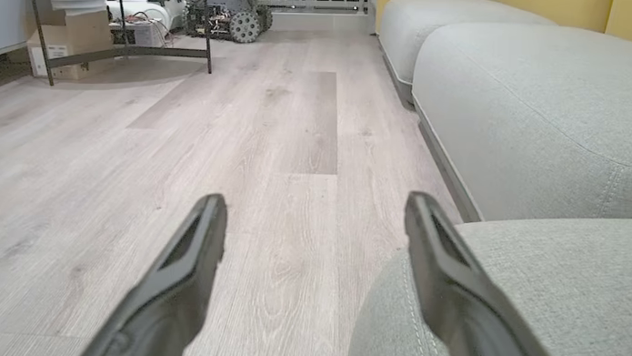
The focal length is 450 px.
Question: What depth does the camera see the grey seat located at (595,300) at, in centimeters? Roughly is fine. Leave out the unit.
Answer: 28

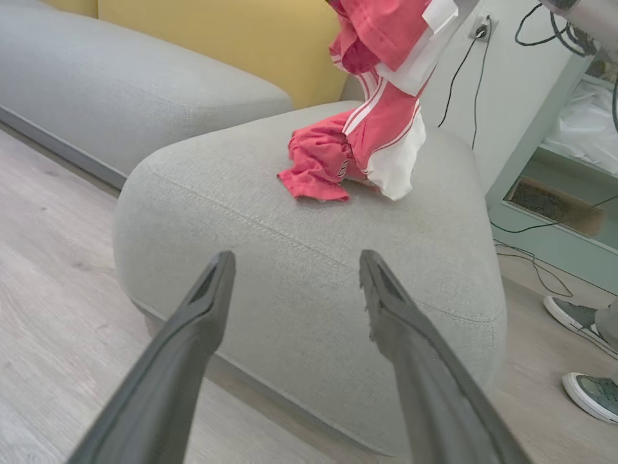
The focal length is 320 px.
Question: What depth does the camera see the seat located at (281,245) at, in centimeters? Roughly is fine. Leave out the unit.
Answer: 36

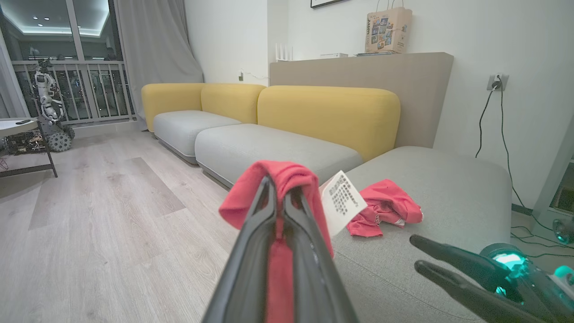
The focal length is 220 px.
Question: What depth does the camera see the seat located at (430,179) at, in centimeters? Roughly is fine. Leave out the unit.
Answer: 81

